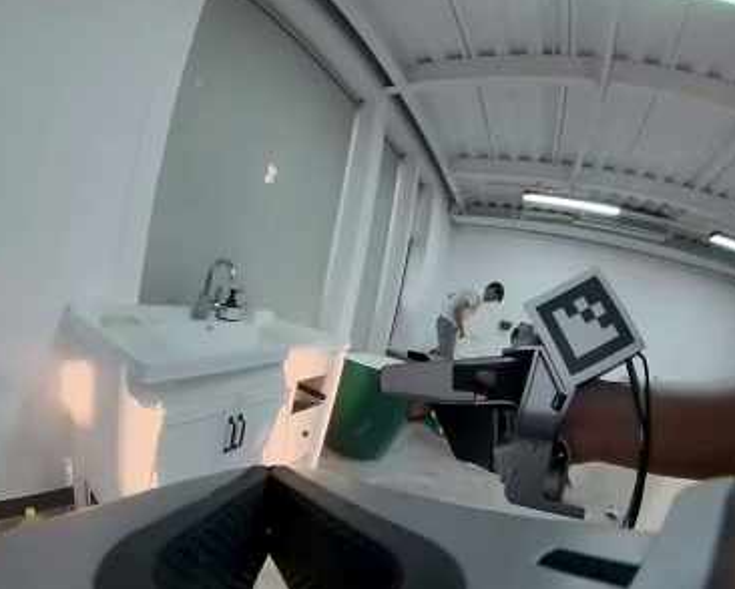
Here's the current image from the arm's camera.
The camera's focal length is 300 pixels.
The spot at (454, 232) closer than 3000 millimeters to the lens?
no
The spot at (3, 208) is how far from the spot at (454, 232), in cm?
586.8 centimeters
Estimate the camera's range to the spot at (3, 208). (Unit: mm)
411 millimeters
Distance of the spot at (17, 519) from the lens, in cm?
40.8 centimeters
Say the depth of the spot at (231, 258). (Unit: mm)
1431 millimeters
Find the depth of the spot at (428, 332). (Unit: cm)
518.0 centimeters
